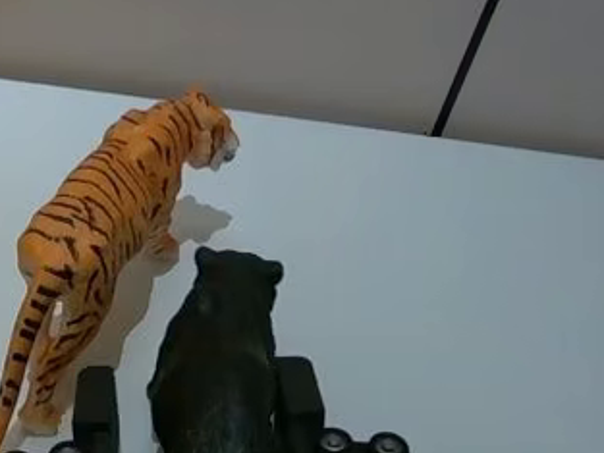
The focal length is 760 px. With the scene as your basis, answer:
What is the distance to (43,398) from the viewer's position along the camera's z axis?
173mm

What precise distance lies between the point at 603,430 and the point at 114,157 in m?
0.166

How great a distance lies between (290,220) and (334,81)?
7.2 cm

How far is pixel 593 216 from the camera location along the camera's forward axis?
31.0 centimetres

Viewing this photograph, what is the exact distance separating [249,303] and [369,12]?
0.160 m

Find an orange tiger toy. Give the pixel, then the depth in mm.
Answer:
(93,218), 170 mm

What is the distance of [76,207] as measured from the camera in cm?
17.0

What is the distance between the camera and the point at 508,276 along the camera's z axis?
0.910 feet

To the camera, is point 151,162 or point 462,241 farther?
point 462,241

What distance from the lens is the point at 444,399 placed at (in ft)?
0.771

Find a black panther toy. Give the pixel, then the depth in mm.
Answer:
(217, 376), 154 mm

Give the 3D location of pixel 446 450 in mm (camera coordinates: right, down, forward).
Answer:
(40, 63, 223)

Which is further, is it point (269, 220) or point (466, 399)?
point (269, 220)

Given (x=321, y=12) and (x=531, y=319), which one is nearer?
(x=531, y=319)

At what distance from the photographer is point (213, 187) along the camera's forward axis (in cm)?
27.0

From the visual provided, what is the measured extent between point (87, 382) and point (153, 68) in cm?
16.9

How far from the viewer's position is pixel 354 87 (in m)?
0.314

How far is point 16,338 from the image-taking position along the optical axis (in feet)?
0.524

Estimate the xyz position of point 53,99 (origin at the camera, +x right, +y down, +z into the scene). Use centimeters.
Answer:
(-9.7, -5.0, 28.5)
